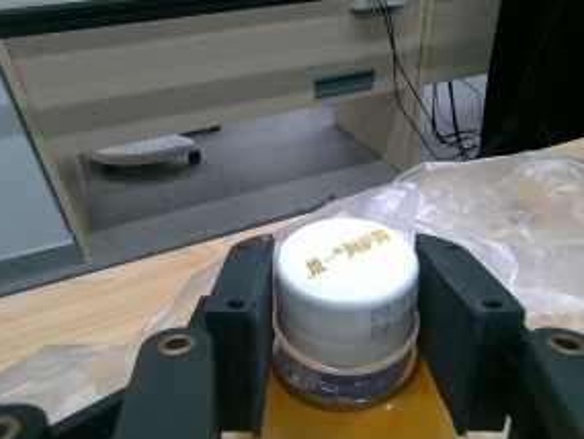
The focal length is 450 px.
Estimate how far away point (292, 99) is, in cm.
137.2
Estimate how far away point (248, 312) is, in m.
0.07
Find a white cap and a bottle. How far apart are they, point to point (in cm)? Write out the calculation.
White cap: pixel (347, 261), depth ≈ 7.7 cm
Bottle: pixel (359, 435), depth ≈ 8.0 cm
Gap across the image ≈ 3.2 cm
Depth gap = 8.0 − 7.7 = 0.3 cm
Straight-line distance = √(gap across the image² + depth gap²) = √(3.2² + 0.3²) = 3.2 cm
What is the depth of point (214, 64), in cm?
122.0
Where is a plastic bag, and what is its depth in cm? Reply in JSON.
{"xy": [582, 241], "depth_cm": 18.2}
